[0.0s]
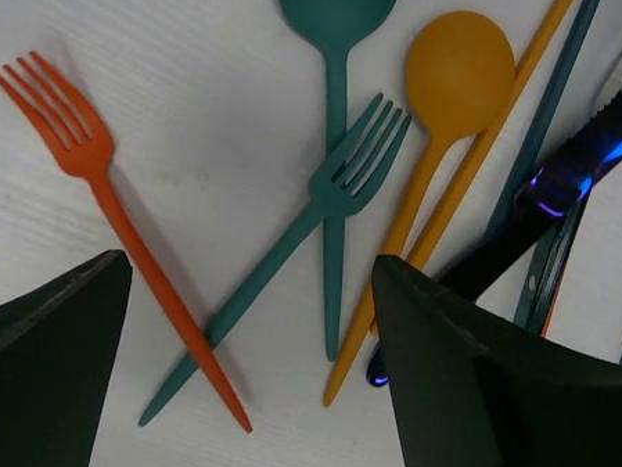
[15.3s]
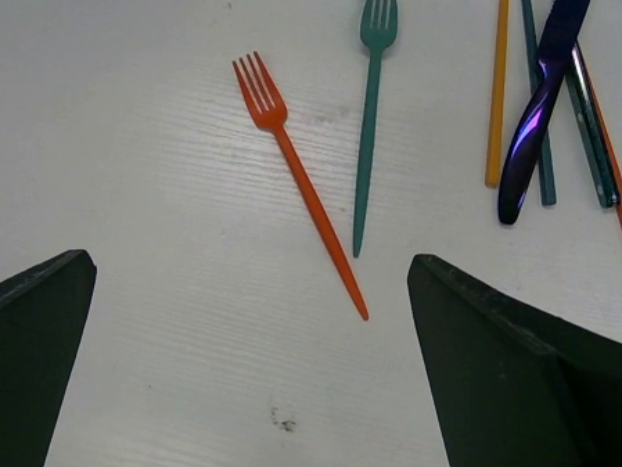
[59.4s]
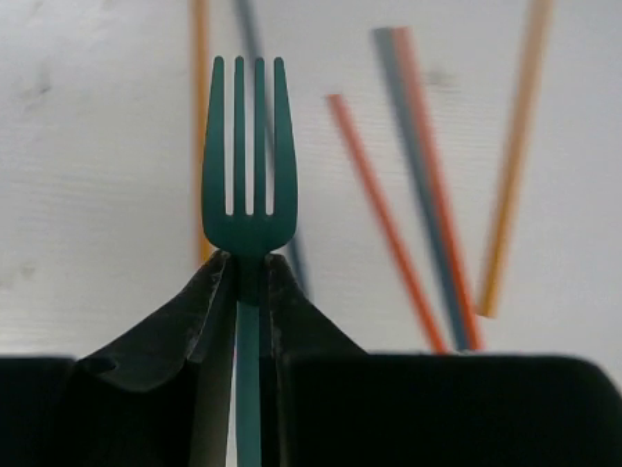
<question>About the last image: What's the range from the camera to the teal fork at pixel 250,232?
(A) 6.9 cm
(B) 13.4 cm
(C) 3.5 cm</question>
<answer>(B) 13.4 cm</answer>
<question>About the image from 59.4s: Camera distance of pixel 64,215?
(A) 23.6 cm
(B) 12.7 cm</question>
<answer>(A) 23.6 cm</answer>
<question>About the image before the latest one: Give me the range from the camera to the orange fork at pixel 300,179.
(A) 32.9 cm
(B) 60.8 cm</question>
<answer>(A) 32.9 cm</answer>
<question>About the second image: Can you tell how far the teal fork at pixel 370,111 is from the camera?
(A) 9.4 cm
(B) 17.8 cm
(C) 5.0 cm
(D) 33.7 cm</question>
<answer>(D) 33.7 cm</answer>
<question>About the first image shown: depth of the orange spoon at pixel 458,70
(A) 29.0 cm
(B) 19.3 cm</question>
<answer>(B) 19.3 cm</answer>
